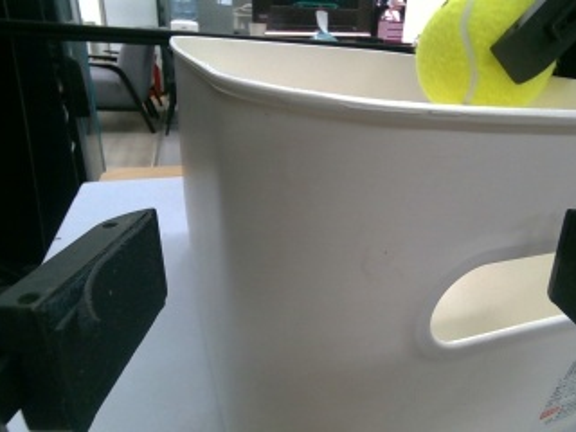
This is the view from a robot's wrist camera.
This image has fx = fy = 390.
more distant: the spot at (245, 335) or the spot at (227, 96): spot at (245, 335)
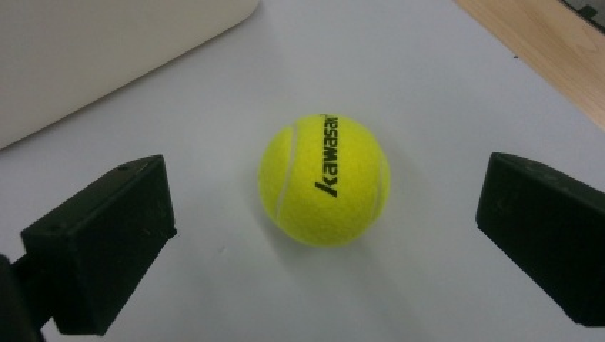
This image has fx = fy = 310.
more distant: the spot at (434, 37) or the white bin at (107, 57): spot at (434, 37)
